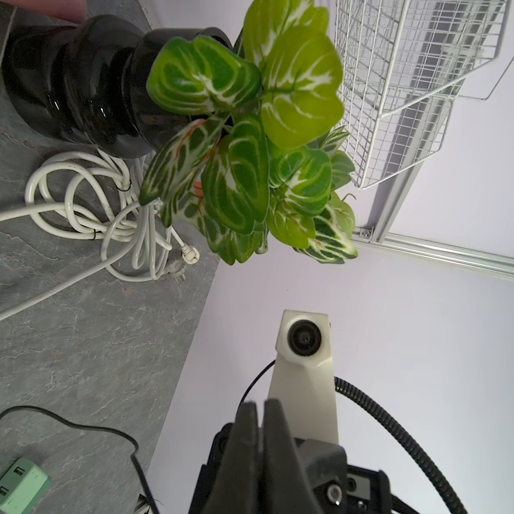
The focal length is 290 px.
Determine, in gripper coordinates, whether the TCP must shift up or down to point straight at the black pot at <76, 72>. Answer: up
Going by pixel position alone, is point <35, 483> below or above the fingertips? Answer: below
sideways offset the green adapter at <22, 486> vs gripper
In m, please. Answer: 0.246 meters to the left
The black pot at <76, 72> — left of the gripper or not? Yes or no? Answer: yes
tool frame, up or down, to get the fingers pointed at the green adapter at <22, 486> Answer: down
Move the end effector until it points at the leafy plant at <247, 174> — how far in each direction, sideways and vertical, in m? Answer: 0.002 meters to the left / 0.059 meters up
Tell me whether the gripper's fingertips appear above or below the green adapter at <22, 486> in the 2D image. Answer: above
